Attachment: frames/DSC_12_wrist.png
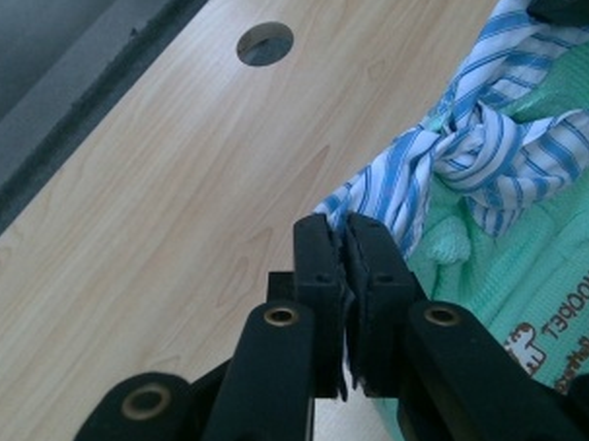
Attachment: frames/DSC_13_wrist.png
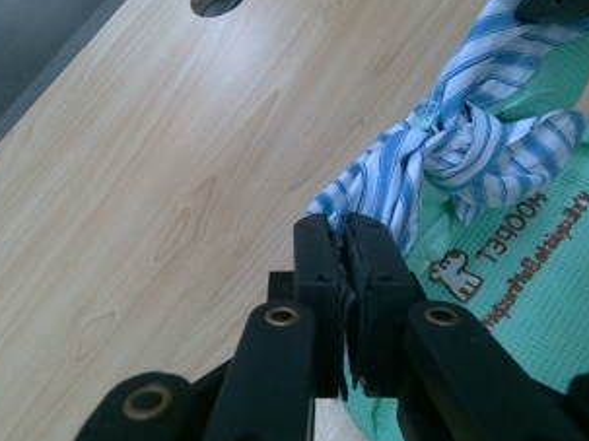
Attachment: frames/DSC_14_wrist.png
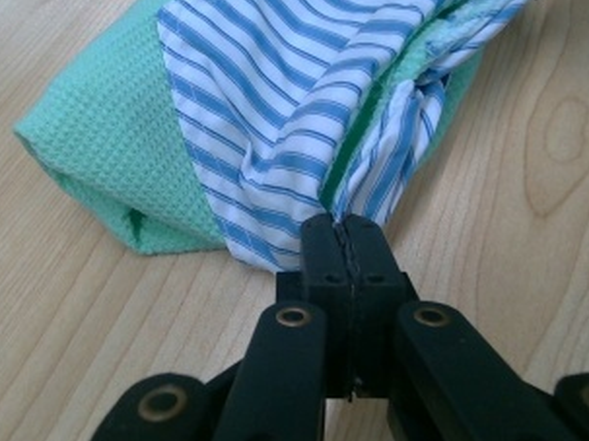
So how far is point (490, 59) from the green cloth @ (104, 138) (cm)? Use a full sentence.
As the crow flies, point (490, 59) to the green cloth @ (104, 138) is 13.2 cm.
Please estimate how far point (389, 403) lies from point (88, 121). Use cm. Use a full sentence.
From point (389, 403) to point (88, 121) it is 11.2 cm.
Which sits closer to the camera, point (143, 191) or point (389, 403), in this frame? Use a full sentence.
Of point (143, 191) and point (389, 403), the camera is closer to point (389, 403).
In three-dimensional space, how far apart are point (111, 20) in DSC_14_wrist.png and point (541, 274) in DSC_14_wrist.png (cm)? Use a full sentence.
The Euclidean distance from point (111, 20) in DSC_14_wrist.png to point (541, 274) in DSC_14_wrist.png measures 19.5 cm.
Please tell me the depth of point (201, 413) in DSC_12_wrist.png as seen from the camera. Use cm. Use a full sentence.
Measured from the camera, point (201, 413) in DSC_12_wrist.png is 6.1 cm away.
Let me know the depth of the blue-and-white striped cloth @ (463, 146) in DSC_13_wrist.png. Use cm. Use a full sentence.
The distance from the camera to the blue-and-white striped cloth @ (463, 146) in DSC_13_wrist.png is 11.5 cm.
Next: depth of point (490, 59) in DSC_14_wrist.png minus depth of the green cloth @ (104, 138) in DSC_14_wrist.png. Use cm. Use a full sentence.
Compared with the green cloth @ (104, 138) in DSC_14_wrist.png, point (490, 59) in DSC_14_wrist.png is farther from the lens by 2.3 cm.
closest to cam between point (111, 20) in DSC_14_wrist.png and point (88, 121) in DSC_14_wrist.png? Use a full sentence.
Comparing how far point (111, 20) in DSC_14_wrist.png and point (88, 121) in DSC_14_wrist.png are from the camera, the nearer is point (88, 121) in DSC_14_wrist.png.
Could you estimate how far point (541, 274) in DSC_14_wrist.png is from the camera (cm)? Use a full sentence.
The range from the camera to point (541, 274) in DSC_14_wrist.png is 12.0 cm.
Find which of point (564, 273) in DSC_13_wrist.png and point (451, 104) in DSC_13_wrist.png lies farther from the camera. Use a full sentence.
Comparing point (564, 273) in DSC_13_wrist.png with point (451, 104) in DSC_13_wrist.png, the object at greater depth is point (564, 273) in DSC_13_wrist.png.
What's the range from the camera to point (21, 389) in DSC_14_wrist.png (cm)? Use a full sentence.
From the lens, point (21, 389) in DSC_14_wrist.png is about 13.1 cm away.
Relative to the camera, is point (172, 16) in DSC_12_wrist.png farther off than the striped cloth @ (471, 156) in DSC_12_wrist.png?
yes
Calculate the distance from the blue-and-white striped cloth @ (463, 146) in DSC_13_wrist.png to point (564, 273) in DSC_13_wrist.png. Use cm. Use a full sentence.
From the blue-and-white striped cloth @ (463, 146) in DSC_13_wrist.png to point (564, 273) in DSC_13_wrist.png it is 11.6 cm.
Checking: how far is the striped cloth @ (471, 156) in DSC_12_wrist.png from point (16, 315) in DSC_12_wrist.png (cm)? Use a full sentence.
A straight line from the striped cloth @ (471, 156) in DSC_12_wrist.png to point (16, 315) in DSC_12_wrist.png would be 31.5 cm long.
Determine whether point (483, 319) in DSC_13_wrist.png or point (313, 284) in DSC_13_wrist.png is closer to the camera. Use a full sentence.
Depth-wise, of point (483, 319) in DSC_13_wrist.png and point (313, 284) in DSC_13_wrist.png, the nearer is point (313, 284) in DSC_13_wrist.png.
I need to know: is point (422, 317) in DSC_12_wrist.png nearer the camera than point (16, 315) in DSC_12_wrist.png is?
yes
